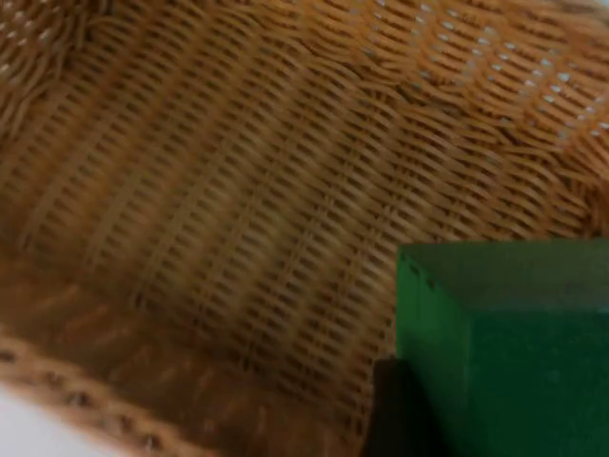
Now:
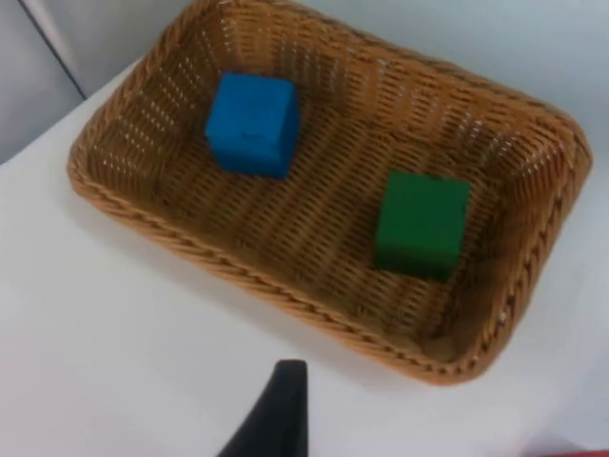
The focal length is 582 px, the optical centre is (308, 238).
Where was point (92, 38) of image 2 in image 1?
out of view
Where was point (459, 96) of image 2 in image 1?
[533, 28]
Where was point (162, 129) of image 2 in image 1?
out of view
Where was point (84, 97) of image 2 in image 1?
out of view
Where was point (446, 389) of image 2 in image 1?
out of view
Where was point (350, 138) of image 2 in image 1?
[328, 96]
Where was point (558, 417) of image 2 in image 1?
out of view
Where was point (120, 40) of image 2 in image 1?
out of view
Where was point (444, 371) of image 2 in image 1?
out of view
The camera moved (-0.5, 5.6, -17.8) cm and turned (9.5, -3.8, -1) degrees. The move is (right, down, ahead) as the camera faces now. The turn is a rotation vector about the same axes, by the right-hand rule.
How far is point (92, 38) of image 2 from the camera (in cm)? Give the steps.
Same point in image 1: out of view, so can't triangulate
Estimated depth ≈ 47.5 cm
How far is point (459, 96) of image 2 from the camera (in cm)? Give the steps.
Same point in image 1: (533, 28)
Lens distortion: small
Corrected for the turn = (533, 28) rotated by (-9.5, 3.8, 1) degrees = (570, 132)
Disparity in x = 570 - 459 = 111 px
Pixels from centre = 570 - 308 = 262 px
Depth = (focal length * move right - pixels from centre * move ahead) / disparity = (582 * (-0.5) - 262 * (-17.8)) / 111 = (-291 - (-4663.6)) / 111 = 4372.6 / 111 = 39.4 cm
